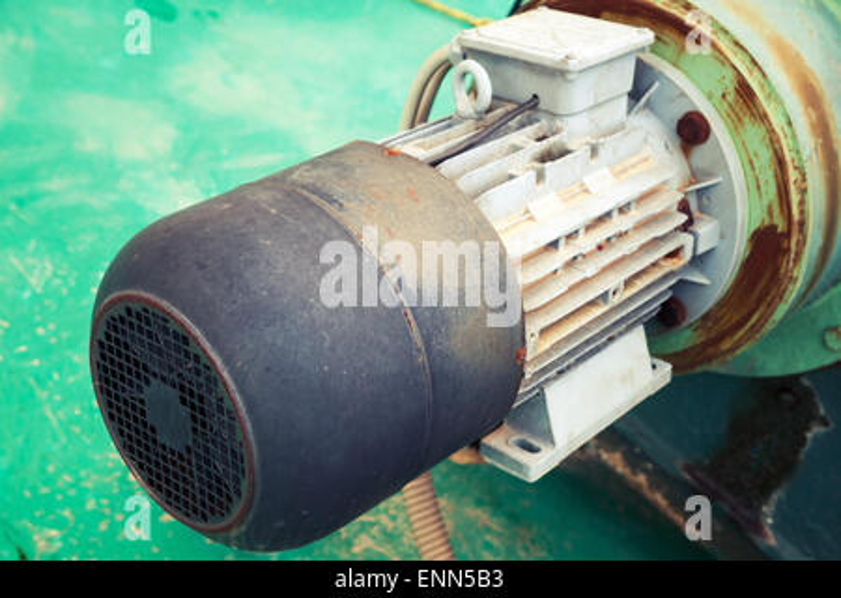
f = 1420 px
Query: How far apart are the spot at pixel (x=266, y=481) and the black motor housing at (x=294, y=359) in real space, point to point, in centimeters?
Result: 7.5
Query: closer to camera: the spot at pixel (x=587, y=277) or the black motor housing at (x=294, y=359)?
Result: black motor housing at (x=294, y=359)
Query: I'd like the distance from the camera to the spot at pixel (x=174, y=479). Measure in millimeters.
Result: 920
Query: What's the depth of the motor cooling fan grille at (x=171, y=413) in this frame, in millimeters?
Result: 887
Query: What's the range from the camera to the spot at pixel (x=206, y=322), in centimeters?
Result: 82.6
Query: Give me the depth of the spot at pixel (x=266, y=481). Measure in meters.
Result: 0.837
